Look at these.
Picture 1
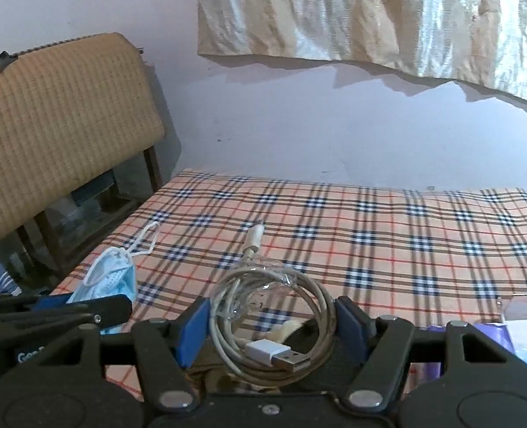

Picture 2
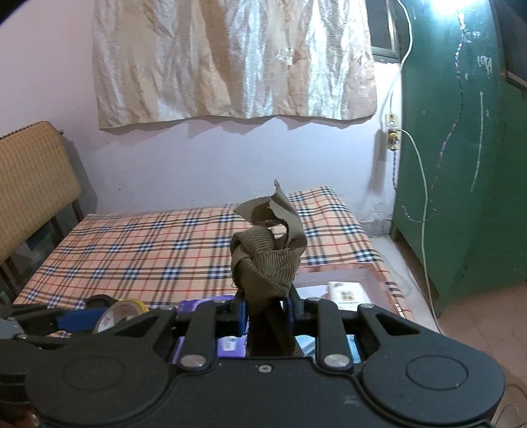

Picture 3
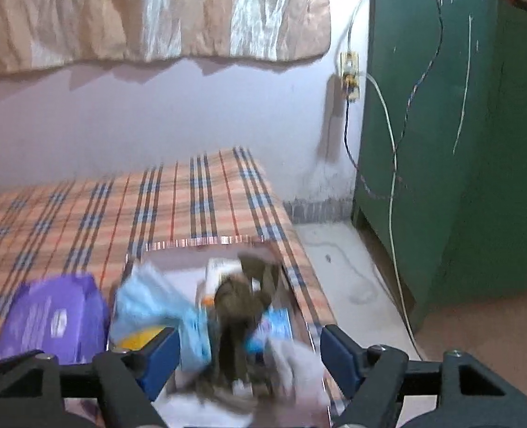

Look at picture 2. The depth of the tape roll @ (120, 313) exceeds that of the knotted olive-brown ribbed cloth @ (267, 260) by 0.049 m.
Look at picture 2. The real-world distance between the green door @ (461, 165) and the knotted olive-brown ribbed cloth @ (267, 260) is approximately 0.792 m.
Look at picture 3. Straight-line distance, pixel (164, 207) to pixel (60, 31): 0.789 m.
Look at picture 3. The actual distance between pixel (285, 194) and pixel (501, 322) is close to 0.891 m.
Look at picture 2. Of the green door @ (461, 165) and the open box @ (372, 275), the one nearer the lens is the open box.
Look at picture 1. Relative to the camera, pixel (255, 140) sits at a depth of 1.181 m.
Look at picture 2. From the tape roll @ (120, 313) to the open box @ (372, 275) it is 0.374 m.
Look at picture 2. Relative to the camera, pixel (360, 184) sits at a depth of 1.115 m.
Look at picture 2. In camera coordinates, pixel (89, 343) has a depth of 0.053 m.
